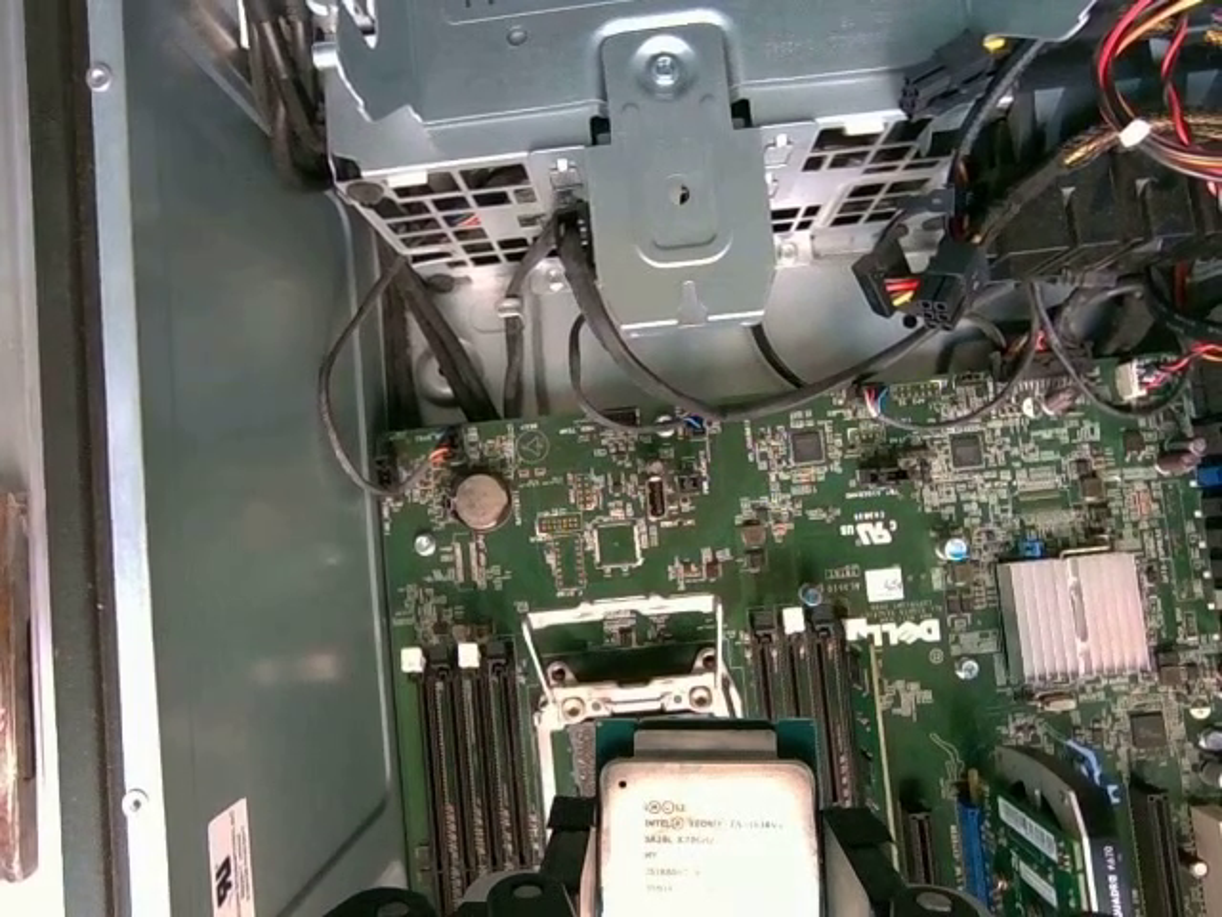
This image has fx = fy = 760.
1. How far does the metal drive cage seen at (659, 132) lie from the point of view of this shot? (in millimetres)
about 206 millimetres
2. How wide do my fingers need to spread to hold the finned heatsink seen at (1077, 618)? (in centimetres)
about 4.8 centimetres
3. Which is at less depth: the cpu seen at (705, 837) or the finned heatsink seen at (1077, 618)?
the cpu
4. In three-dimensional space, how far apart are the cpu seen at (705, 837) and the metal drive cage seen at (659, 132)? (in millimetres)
about 175 millimetres
